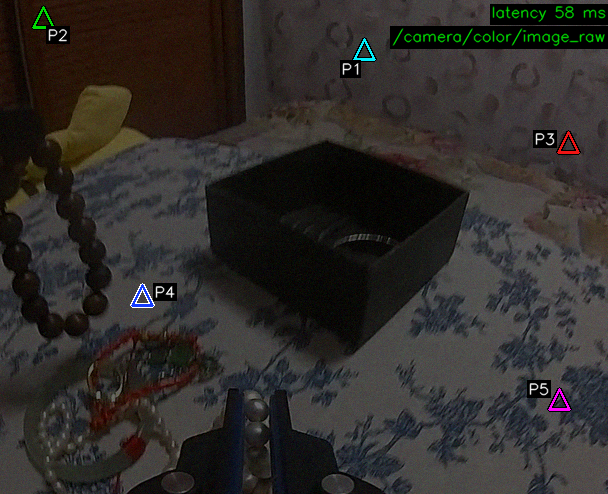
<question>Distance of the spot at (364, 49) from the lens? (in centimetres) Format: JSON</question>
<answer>{"answer_cm": 198.4}</answer>
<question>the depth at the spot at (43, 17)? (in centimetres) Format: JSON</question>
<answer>{"answer_cm": 68.2}</answer>
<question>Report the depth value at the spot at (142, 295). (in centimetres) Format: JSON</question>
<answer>{"answer_cm": 25.2}</answer>
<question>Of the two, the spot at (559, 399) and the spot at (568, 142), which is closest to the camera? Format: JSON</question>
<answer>{"answer": "spot at (559, 399)"}</answer>
